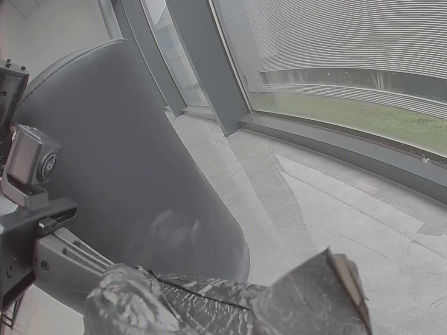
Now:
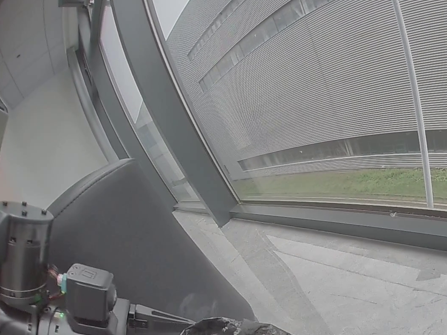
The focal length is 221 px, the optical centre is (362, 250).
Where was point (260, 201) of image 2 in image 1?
[274, 113]
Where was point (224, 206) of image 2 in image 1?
[235, 114]
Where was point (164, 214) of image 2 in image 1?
[153, 107]
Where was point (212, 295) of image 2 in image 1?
[196, 214]
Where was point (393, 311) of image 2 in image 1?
[402, 271]
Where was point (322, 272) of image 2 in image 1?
[330, 206]
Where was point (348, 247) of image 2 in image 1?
[365, 184]
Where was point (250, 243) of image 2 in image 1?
[255, 158]
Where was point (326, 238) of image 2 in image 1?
[341, 169]
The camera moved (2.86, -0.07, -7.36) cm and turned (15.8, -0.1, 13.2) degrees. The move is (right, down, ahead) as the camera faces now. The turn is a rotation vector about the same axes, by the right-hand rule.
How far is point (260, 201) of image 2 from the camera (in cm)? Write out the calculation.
In image 1: (274, 113)
Lens distortion: too large to triangulate
Depth: about 96.5 cm
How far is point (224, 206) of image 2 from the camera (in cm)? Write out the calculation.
In image 1: (235, 114)
Lens distortion: too large to triangulate
Depth: about 103.0 cm
